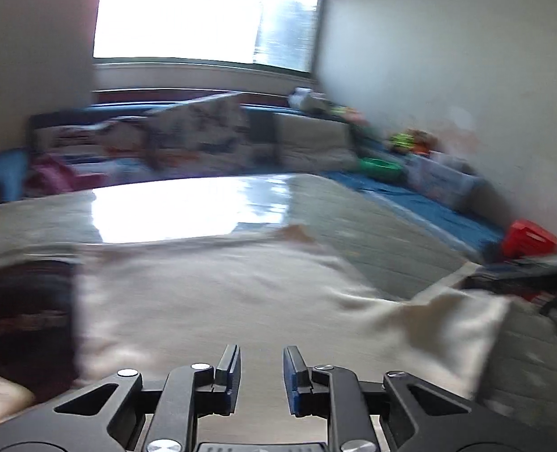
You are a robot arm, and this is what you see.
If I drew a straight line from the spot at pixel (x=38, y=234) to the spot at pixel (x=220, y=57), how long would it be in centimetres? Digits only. 271.8
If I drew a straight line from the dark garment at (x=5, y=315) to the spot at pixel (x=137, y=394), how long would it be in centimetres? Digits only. 24.5
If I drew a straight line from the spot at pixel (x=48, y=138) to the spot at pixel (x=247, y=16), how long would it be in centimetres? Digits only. 202.4
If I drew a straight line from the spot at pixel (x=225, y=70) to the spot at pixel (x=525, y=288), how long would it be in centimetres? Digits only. 276.8
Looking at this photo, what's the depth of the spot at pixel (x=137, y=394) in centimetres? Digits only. 7.7
